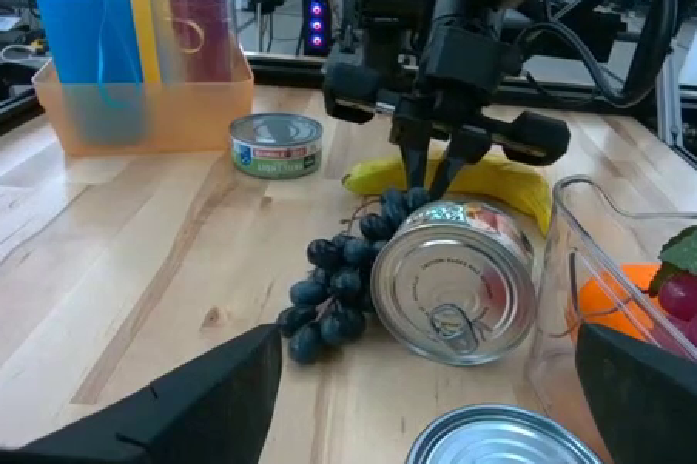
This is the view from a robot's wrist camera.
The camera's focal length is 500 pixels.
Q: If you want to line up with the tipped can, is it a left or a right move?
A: right
